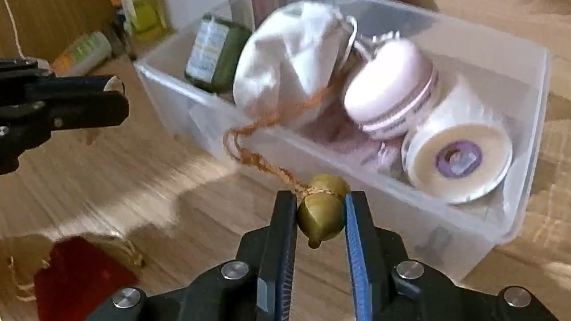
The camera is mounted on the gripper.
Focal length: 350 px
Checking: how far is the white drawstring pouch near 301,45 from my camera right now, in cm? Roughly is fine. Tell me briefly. The depth of the white drawstring pouch near 301,45 is 19cm.
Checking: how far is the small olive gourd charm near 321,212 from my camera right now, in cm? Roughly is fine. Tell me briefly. The depth of the small olive gourd charm near 321,212 is 12cm.
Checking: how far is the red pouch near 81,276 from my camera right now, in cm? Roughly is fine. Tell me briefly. The depth of the red pouch near 81,276 is 17cm.
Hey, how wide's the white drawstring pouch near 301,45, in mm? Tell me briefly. To grasp the white drawstring pouch near 301,45, the gripper must open about 50mm.
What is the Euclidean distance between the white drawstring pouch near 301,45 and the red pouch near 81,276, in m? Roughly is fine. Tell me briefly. The distance from the white drawstring pouch near 301,45 to the red pouch near 81,276 is 0.20m.
